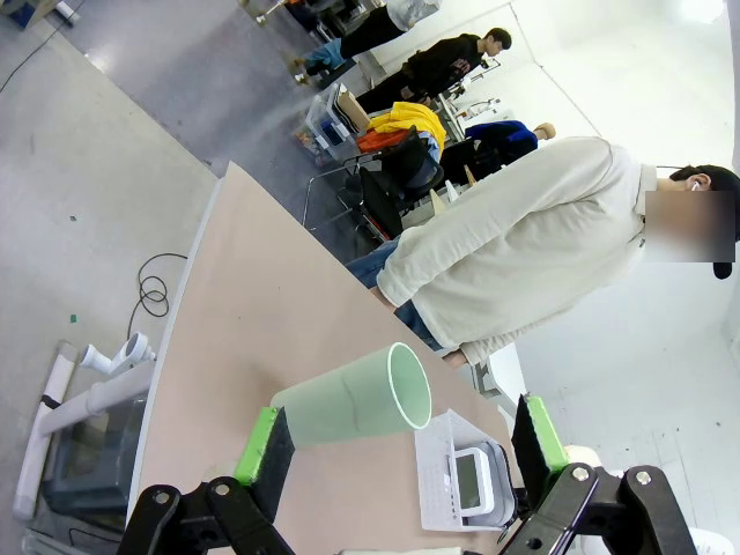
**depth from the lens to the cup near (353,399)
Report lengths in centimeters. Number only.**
38.3

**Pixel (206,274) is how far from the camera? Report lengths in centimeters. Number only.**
43.1

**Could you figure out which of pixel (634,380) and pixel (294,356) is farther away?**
pixel (634,380)

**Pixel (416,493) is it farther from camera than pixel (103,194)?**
Nope

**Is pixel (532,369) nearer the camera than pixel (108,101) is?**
Nope

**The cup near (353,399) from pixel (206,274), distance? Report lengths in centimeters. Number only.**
21.0

